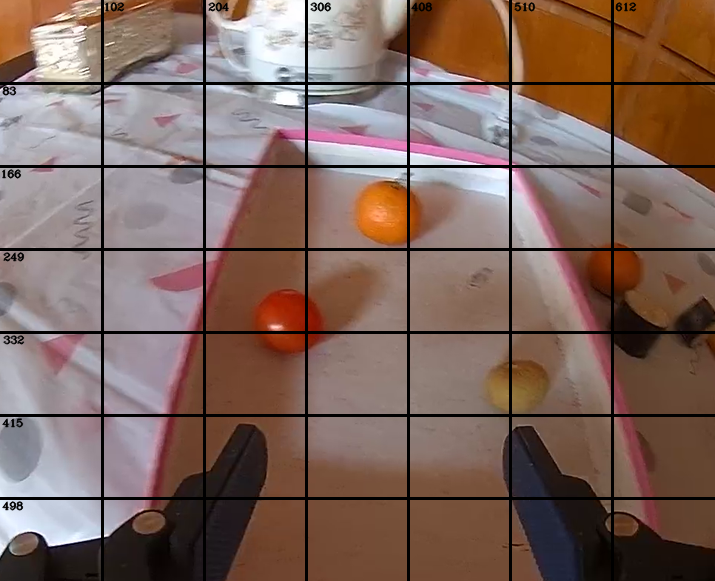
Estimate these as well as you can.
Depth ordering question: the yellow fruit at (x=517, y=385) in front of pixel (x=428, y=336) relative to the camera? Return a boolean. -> true
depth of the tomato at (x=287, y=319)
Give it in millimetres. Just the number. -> 194
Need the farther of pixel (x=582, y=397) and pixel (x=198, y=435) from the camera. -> pixel (x=582, y=397)
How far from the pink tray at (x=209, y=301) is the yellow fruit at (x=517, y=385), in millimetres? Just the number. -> 140
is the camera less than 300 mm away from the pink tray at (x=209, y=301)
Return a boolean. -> true
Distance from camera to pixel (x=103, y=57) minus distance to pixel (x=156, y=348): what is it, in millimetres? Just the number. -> 229
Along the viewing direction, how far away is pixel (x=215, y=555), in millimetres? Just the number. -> 72
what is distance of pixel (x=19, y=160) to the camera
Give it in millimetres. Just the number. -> 320
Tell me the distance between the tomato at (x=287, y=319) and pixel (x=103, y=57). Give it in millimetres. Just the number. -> 465
